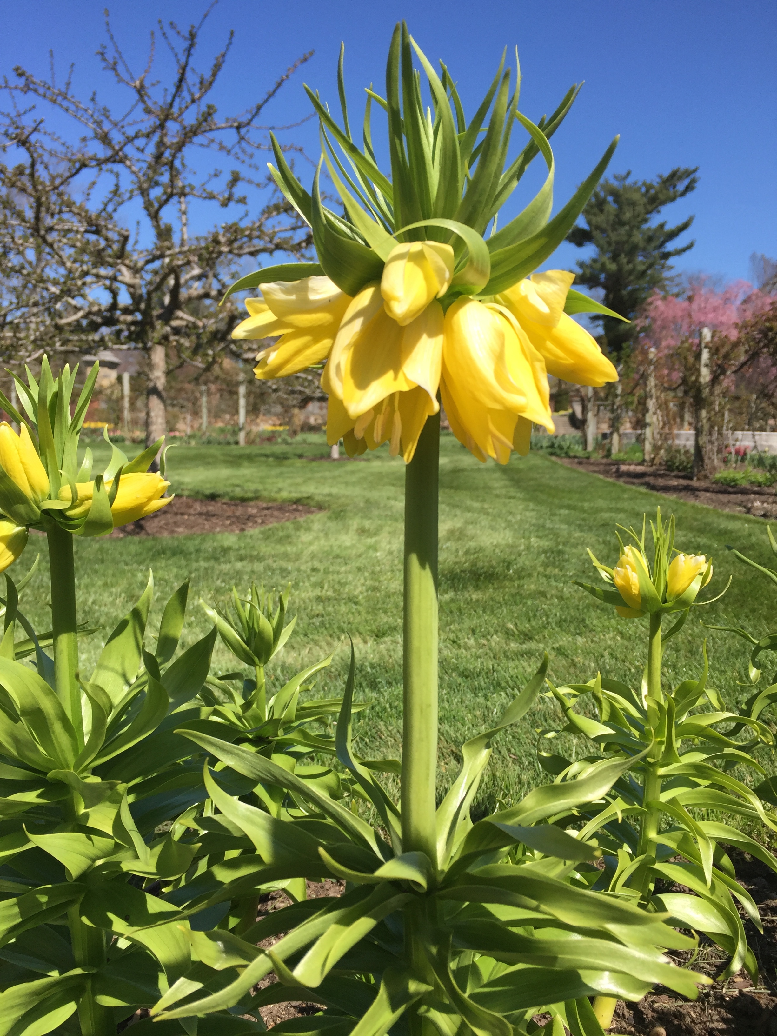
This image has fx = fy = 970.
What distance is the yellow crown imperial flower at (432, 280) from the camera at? 45.3 centimeters
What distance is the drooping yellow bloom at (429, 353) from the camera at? 45.5 centimeters
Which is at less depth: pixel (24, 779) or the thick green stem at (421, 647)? the thick green stem at (421, 647)
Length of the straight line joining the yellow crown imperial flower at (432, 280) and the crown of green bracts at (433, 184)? 5.4 centimeters
